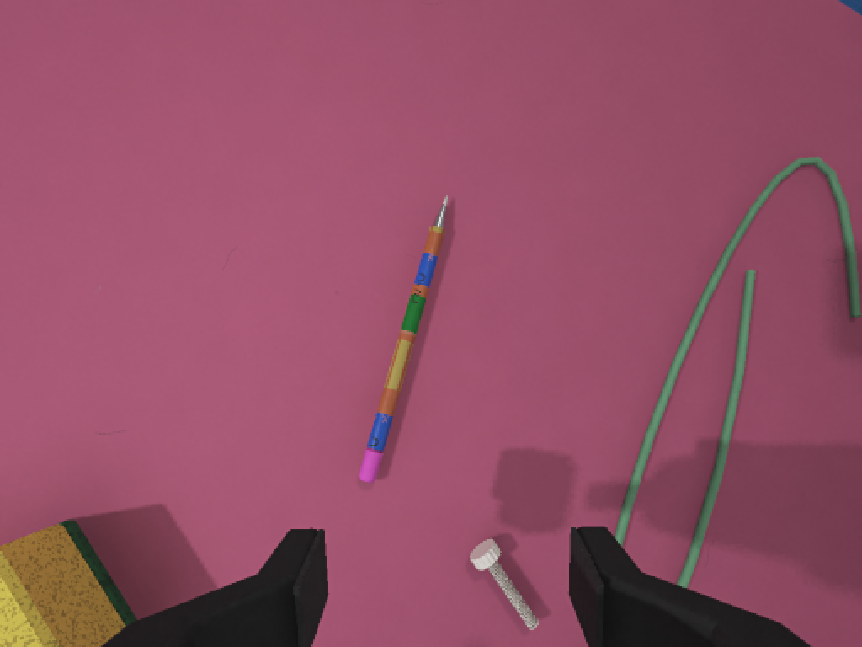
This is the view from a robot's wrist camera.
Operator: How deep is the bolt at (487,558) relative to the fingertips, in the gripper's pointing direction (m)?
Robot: 0.057 meters or so.
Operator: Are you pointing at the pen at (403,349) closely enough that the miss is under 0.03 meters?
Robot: No.
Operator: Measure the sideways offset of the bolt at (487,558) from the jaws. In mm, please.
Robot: Roughly 17 millimeters to the right for the bolt at (487,558).
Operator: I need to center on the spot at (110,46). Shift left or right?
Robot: Left, I think.
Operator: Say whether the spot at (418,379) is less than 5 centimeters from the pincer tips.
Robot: No.
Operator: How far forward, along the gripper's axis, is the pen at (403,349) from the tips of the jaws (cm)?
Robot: Approx. 8.3 centimeters.
